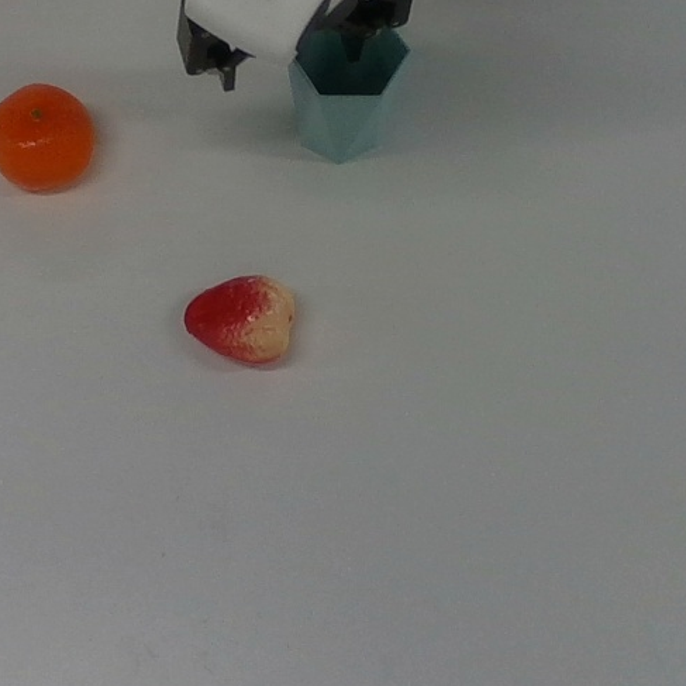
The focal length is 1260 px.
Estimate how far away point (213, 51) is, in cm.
79.5
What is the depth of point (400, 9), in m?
0.790
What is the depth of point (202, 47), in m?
0.765
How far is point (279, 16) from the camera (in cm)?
64.0
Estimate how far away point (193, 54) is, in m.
0.771
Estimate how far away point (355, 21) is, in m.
0.787
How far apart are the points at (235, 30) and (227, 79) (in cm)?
18.3
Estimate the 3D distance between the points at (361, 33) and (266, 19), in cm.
17.9
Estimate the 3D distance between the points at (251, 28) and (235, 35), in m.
0.009
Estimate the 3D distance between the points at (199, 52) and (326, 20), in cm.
9.3
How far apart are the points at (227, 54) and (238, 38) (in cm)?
14.8
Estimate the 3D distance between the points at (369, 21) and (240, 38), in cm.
18.5
